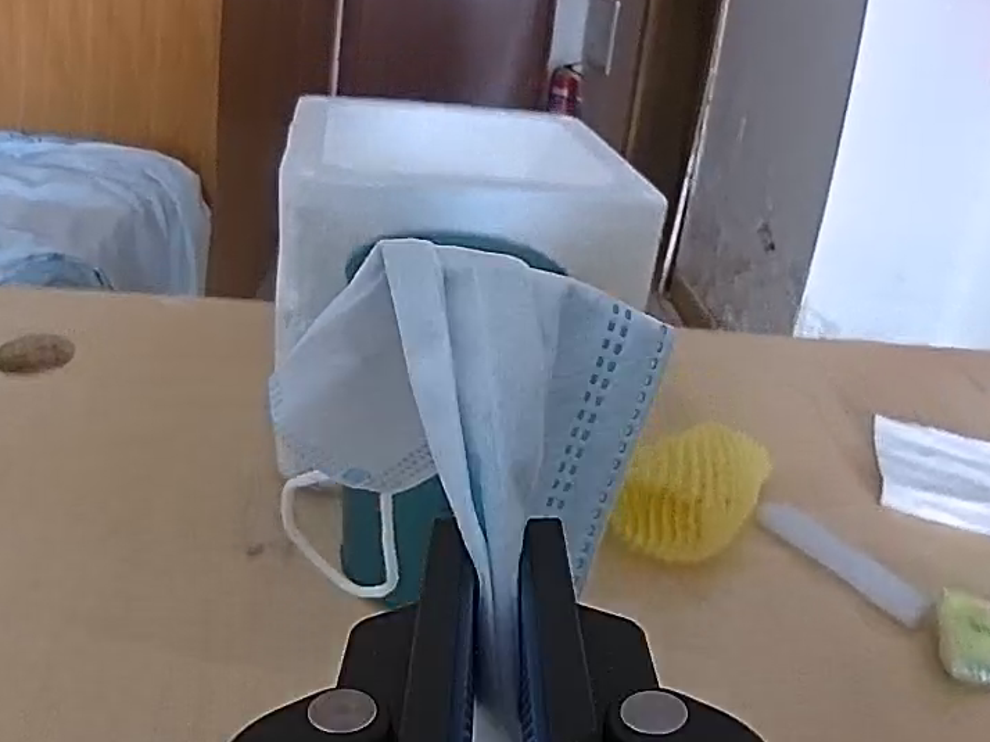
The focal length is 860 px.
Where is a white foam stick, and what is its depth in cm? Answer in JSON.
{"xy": [781, 519], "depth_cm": 43.2}
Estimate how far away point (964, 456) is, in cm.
50.0
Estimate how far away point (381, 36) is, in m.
3.973
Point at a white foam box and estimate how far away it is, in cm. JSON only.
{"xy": [373, 168], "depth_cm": 36.6}
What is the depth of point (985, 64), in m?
1.582
